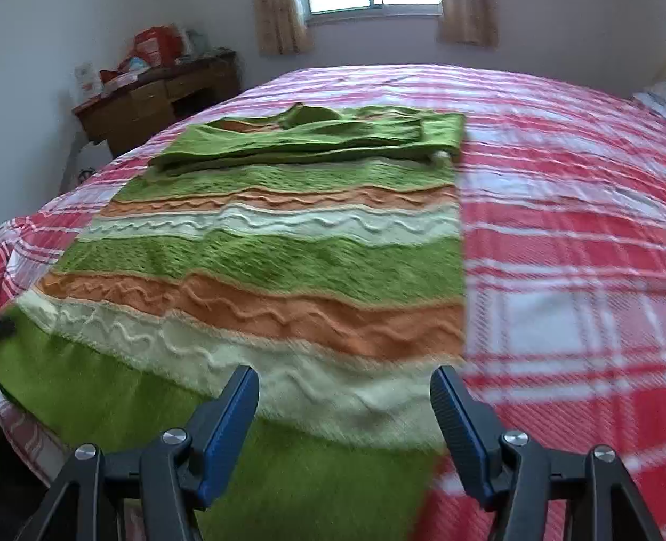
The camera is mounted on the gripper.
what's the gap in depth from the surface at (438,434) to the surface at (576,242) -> The surface at (576,242) is more remote from the camera than the surface at (438,434) by 7.2 centimetres.
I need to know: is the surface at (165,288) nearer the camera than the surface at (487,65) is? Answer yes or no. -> Yes.
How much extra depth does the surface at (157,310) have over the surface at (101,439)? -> Along the optical axis, the surface at (157,310) is offset behind the surface at (101,439) by 5.4 centimetres.
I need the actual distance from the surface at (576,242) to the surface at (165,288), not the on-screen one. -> The estimated distance from the surface at (165,288) to the surface at (576,242) is 30.0 centimetres.
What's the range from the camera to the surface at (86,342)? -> From where the picture was taken, the surface at (86,342) is about 19.6 centimetres away.
